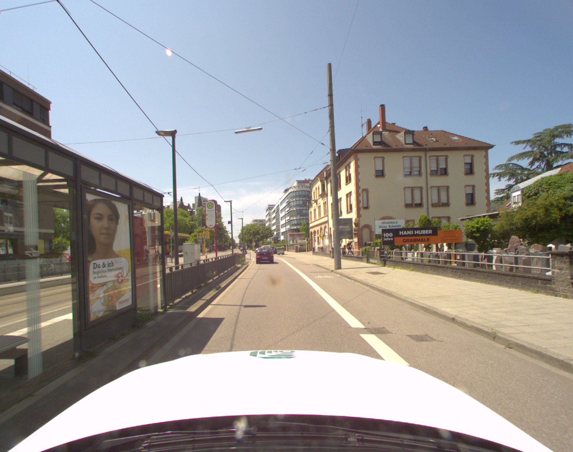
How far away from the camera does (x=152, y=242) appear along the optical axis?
563 centimetres

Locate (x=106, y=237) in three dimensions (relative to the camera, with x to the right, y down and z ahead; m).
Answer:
(-2.68, 0.17, 3.98)

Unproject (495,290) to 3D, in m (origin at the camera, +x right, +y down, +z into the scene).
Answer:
(5.60, 1.73, 7.83)

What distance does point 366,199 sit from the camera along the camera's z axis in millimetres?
31091

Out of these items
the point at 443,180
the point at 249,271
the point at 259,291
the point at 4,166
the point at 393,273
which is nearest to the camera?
the point at 4,166

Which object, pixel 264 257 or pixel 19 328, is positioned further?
pixel 264 257

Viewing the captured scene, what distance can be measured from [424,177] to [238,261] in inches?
894

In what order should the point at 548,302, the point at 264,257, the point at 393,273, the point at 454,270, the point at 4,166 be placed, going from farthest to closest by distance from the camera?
the point at 264,257
the point at 393,273
the point at 454,270
the point at 548,302
the point at 4,166

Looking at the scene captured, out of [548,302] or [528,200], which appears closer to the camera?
[548,302]

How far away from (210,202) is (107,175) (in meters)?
9.76

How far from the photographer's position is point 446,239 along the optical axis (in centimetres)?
1761

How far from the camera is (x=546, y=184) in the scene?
18.6 m

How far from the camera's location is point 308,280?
12.1 meters

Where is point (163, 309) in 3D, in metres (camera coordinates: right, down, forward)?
(-2.78, 1.86, 6.02)

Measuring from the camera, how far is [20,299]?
32.1ft

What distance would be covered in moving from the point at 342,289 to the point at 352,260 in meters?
13.4

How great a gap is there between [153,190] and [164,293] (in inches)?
91.8

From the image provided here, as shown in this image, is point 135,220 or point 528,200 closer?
point 135,220

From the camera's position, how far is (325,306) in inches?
280

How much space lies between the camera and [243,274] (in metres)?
15.5

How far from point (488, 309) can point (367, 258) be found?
1358cm

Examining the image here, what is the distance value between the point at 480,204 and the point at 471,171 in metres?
3.75

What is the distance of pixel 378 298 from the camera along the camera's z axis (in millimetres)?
8073
